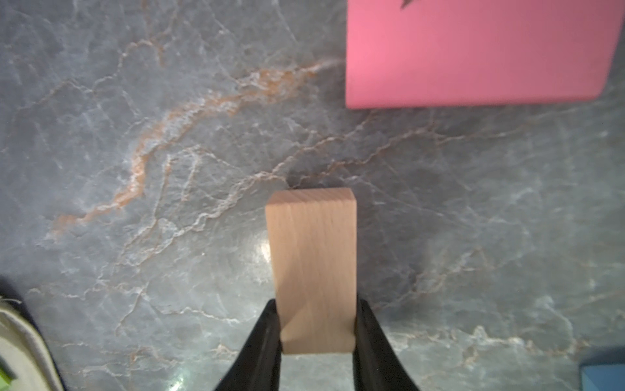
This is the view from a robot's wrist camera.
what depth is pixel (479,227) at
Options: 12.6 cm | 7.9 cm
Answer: 7.9 cm
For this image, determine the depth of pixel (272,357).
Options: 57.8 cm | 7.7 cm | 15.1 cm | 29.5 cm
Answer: 7.7 cm
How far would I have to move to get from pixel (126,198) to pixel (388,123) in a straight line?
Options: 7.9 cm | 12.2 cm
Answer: 12.2 cm
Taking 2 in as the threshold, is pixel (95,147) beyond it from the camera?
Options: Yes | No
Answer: Yes
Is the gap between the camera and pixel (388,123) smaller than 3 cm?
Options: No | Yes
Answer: No
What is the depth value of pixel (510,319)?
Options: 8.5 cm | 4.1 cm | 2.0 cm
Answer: 8.5 cm
